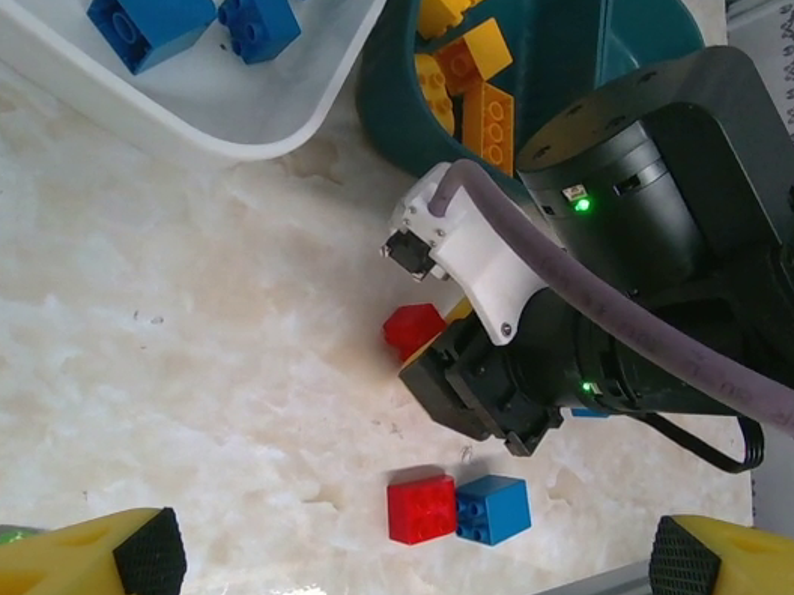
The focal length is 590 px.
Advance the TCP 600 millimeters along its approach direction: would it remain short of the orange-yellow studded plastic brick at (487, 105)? No.
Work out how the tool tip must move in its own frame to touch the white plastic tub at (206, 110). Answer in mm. left 107; up 39; forward 246
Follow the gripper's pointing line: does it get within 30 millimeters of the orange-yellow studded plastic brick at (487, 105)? No.
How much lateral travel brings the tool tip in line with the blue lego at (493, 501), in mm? right 48
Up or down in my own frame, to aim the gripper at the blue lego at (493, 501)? down
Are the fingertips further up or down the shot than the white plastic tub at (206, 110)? Down.
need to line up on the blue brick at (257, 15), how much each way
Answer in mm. left 79; up 82
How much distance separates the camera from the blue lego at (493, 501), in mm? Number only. 364
